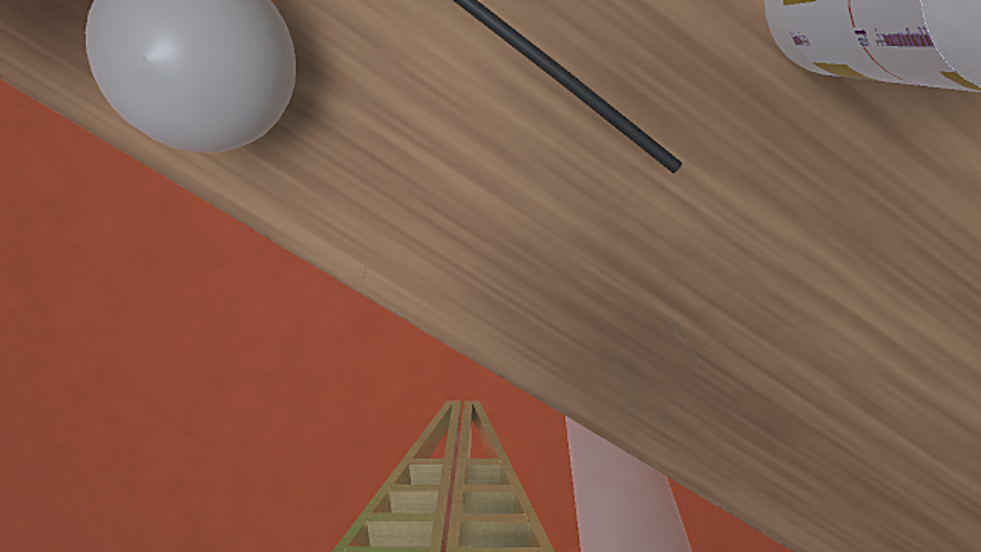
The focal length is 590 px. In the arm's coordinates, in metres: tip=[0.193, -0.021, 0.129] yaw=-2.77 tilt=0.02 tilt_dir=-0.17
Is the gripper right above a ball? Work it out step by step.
Ball: at (193, 68)
Going straight down, the gripper lands at: (490, 238)
Offset right in the image: about -0.076 m
Offset up in the image: about 0.065 m
Image right, in the arm's axes = (cos(yaw), sin(yaw)) = (cos(-2.77), sin(-2.77)) = (-0.932, -0.363)
Image up, in the arm's axes = (-sin(yaw), cos(yaw)) = (0.363, -0.932)
Move = offset right * image right + offset up * image up = -0.076 * (-0.932, -0.363) + 0.065 * (0.363, -0.932) = (0.094, -0.033) m
Goal = tip + move = (0.193, -0.021) + (0.094, -0.033) = (0.287, -0.054) m
Distance to move = sqrt(0.094^2 + (-0.033)^2) = 0.100 m
Lined up (within 0.02 m)? 0.100 >= 0.02, so no
